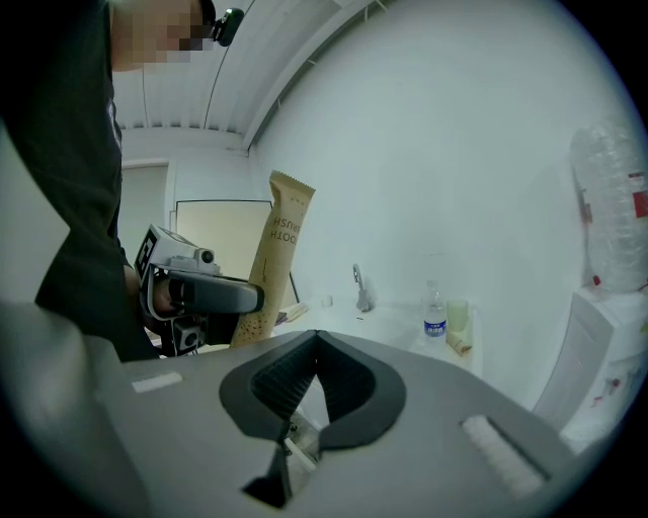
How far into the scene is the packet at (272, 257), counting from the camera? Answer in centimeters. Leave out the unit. 12.6
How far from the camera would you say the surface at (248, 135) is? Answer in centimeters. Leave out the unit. 151.1
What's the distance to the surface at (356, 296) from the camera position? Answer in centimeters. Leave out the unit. 88.8
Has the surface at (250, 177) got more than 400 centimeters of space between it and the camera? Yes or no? no
